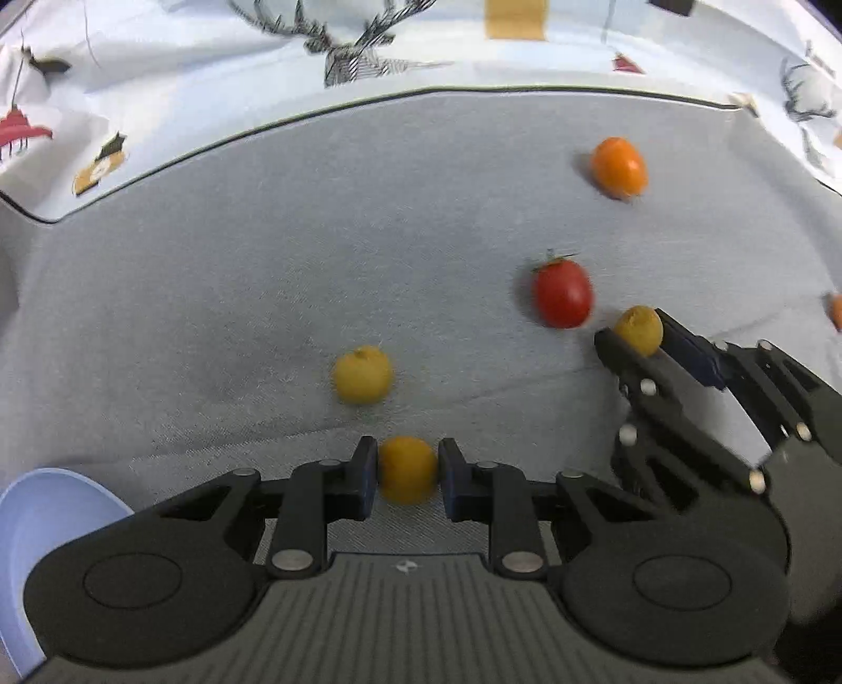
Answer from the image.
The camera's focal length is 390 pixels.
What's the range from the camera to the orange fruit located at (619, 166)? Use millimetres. roughly 185 millimetres
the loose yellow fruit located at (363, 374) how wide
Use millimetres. roughly 26 millimetres
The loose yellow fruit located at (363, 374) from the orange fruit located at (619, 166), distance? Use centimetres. roughly 18.4 centimetres
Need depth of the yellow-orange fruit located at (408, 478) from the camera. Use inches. roughly 5.0 inches
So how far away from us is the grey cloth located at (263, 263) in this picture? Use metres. roughly 0.182 metres
